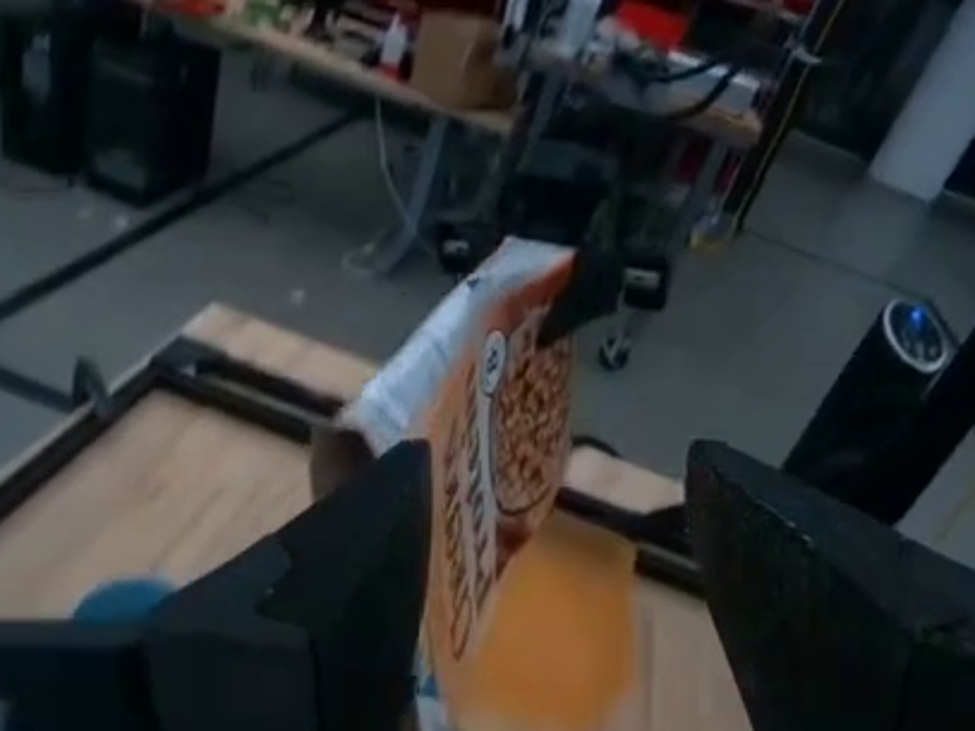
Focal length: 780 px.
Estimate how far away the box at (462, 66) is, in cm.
259.7
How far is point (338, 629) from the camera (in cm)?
6.3
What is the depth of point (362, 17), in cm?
330.6
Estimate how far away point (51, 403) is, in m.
2.003
